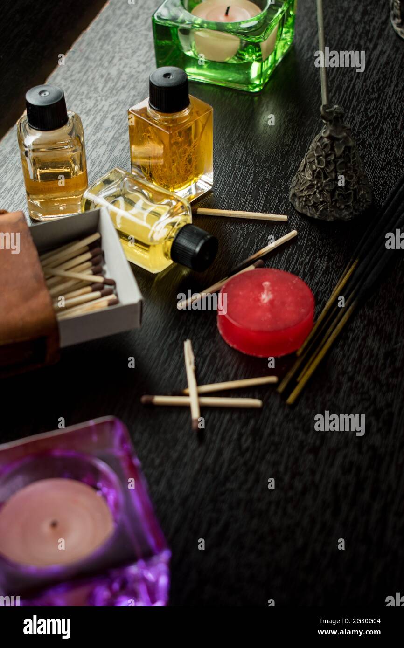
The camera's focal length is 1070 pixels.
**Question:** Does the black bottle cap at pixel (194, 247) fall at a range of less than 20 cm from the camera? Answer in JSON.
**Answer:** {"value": false}

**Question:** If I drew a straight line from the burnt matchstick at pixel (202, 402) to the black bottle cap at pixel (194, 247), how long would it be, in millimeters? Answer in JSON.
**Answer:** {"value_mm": 67}

